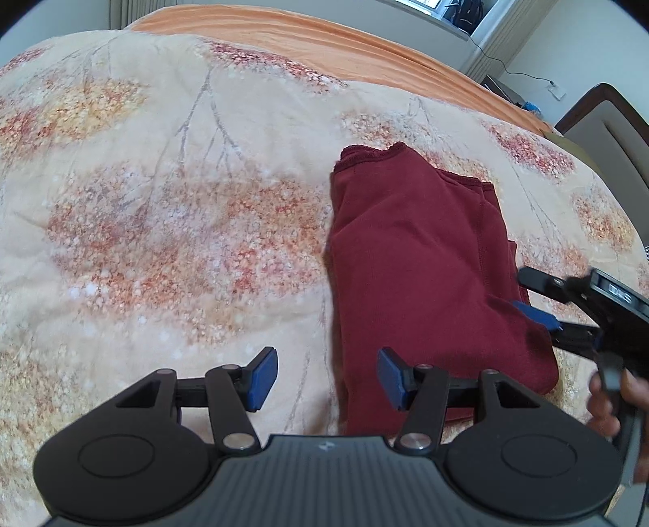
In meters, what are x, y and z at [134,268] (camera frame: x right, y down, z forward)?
(-0.158, -0.009, 0.211)

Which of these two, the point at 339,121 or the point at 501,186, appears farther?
the point at 501,186

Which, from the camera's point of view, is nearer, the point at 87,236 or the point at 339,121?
the point at 87,236

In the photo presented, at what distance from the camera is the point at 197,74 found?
11.26 inches

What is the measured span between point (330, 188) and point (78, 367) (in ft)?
0.901

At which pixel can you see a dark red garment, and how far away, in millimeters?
[413,259], 245 millimeters

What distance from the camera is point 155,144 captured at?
241 millimetres

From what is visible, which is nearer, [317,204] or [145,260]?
[145,260]

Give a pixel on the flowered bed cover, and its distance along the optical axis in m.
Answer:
[170, 227], 0.232 m

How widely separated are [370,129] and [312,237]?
0.606 feet

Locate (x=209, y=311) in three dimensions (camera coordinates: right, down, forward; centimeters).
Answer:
(-9.2, 2.4, 22.1)

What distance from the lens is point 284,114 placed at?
1.000ft

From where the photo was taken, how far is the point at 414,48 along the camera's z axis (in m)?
1.798

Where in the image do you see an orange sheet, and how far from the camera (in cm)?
(325, 45), 72.7 cm

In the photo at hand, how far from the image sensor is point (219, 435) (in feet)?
0.201

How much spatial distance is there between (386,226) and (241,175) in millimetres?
140

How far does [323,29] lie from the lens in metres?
0.786

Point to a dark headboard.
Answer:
[608, 117]

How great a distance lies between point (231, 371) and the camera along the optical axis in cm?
10.0

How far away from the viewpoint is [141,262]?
0.703 feet

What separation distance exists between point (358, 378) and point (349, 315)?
0.052 m
